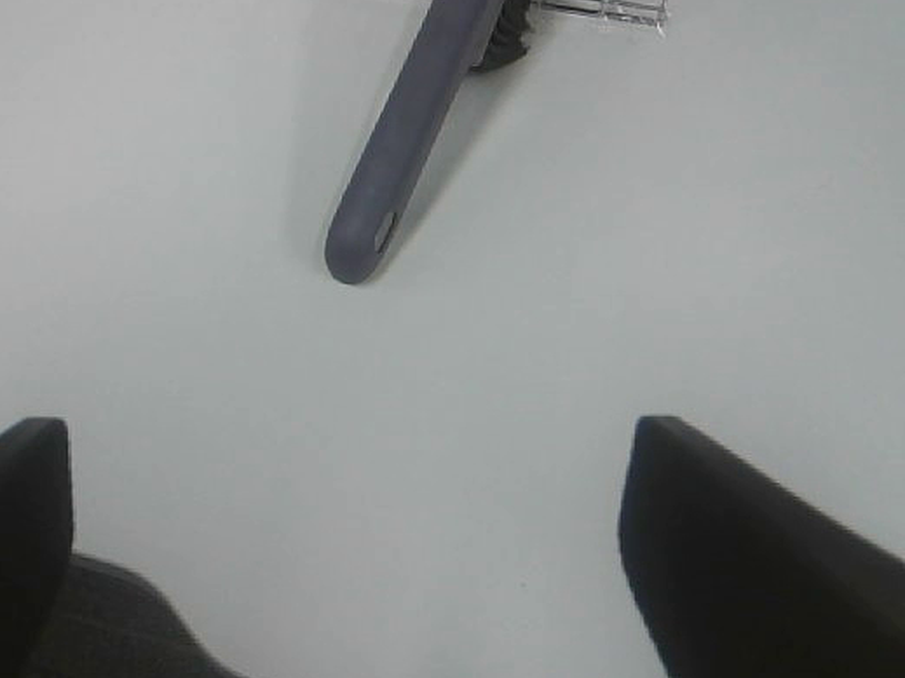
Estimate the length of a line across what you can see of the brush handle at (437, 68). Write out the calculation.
Physical span ≈ 3.0 cm
Endpoints: (408, 55), (463, 80)
Span in the image = √((463 - 408)² + (80 - 55)²) = 60 px
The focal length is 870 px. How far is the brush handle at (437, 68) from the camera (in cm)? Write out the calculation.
Depth = focal length · physical span / span in the image = 870 · 3.0 / 60 = 43.5 cm
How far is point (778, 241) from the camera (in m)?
0.447
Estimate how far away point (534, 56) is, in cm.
53.6
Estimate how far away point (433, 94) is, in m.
0.421
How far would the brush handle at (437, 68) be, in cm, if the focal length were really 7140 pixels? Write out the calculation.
Depth = focal length · physical span / span in the image = 7140 · 3.0 / 60 = 357.0 cm
